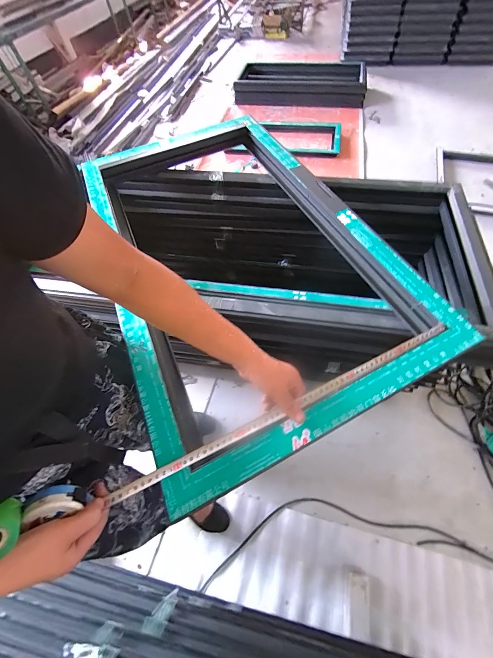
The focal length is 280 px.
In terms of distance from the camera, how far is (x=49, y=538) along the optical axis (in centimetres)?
35.0

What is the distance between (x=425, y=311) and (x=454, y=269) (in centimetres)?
44.9

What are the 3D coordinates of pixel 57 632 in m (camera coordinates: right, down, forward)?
(-0.383, 0.606, 0.674)

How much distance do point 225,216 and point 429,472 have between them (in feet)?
4.191

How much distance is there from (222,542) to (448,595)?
0.759 m

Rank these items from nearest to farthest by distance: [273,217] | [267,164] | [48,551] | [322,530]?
[48,551] < [267,164] < [273,217] < [322,530]

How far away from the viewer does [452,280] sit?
837 mm

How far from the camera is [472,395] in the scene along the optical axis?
3.933ft

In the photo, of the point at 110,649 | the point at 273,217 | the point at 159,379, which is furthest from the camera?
the point at 273,217

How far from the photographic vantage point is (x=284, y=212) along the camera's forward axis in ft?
3.020

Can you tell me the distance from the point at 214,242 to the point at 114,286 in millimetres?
830

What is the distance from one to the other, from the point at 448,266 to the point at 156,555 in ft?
4.718

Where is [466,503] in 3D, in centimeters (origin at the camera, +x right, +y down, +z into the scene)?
(83.6, 63.7, 109.2)

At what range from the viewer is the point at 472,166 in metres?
1.844

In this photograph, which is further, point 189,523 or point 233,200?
point 189,523

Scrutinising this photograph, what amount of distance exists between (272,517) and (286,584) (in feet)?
0.624

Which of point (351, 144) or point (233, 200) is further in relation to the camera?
point (351, 144)

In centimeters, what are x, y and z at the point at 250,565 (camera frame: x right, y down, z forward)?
(2.0, 81.5, 110.2)

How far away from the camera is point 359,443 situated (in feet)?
4.024

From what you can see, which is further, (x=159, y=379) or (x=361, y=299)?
(x=361, y=299)

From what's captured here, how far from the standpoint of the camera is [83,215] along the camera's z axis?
10.40 inches

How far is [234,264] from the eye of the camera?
1231mm

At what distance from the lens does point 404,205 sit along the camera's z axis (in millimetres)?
823
